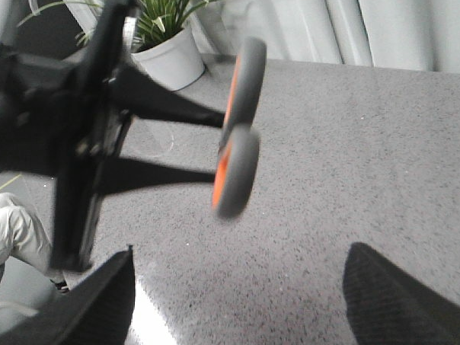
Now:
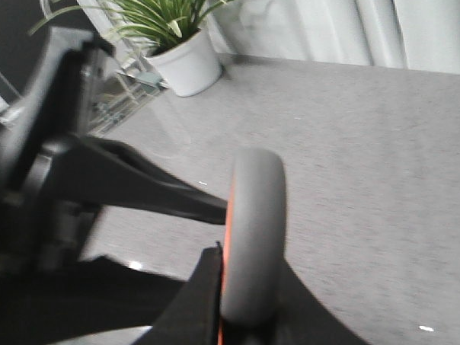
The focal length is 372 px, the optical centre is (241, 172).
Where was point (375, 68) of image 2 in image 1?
[345, 66]
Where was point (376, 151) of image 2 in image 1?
[343, 138]
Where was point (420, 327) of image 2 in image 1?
hidden
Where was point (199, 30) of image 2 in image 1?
[182, 28]
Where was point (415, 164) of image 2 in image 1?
[376, 147]
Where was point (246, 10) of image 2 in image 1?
[227, 11]
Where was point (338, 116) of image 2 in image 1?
[311, 108]
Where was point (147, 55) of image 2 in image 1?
[131, 51]
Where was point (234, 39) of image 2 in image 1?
[216, 40]
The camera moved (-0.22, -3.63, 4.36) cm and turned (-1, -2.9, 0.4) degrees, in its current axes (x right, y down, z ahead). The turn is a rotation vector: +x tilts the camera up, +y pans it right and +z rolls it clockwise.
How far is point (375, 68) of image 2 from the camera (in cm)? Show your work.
Same point in image 1: (345, 66)
Lens distortion: small
Without the rotation = (345, 66) rotated by (1, 2.9, -0.4) degrees = (365, 56)
Shift in y = 56 - 68 = -12 px
Pixels from centre = 56 - 172 = -116 px
Depth = (focal length × move down - pixels from centre × move ahead) / shift = (372 × (-3.63) - (-116) × 4.36) / (-12) = (-1350.36 - (-505.76)) / (-12) = -844.6 / (-12) = 70.4 cm
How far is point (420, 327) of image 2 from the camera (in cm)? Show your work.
Same point in image 1: hidden, so can't triangulate
Depth by eye ≈ 33.3 cm
